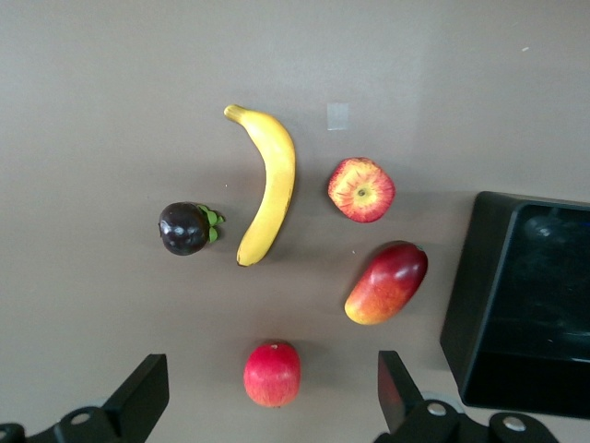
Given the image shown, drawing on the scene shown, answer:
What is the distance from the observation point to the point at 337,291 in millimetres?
475

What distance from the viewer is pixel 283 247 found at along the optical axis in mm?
459

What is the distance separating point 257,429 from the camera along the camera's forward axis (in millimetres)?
543

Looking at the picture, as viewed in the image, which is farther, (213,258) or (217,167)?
(213,258)

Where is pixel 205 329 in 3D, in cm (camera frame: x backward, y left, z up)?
(-49.6, 12.9, -14.5)

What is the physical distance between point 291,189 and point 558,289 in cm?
37.5

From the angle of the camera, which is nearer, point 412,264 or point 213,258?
point 412,264

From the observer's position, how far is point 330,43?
391 mm

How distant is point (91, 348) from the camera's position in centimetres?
51.0

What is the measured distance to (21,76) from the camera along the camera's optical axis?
1.340ft

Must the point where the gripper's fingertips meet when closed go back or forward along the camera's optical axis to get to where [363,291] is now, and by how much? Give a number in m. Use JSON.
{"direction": "forward", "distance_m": 0.266}

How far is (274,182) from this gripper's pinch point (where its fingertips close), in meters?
0.264

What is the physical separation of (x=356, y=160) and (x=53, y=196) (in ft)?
1.244

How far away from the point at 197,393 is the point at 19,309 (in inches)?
10.85

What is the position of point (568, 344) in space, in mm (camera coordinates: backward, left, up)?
(-488, -372, -164)

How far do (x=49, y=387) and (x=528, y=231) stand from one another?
27.85 inches

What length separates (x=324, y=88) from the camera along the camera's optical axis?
0.405 m

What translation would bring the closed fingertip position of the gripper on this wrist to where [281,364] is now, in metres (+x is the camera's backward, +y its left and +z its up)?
(-0.289, 0.010, -0.114)

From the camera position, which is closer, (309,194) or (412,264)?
(412,264)

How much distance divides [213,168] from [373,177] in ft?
0.631

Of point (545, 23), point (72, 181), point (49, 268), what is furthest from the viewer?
point (49, 268)

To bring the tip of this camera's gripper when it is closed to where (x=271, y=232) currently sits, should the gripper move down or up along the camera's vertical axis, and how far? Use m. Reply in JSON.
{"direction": "up", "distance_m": 0.054}

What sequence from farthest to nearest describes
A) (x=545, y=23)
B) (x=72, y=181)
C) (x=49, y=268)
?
(x=49, y=268) > (x=72, y=181) > (x=545, y=23)

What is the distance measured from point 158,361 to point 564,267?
19.98 inches

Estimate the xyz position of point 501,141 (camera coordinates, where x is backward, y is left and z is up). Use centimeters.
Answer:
(-41.6, -23.8, 9.8)

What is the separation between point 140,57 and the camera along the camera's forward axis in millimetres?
400

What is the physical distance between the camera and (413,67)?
396 mm
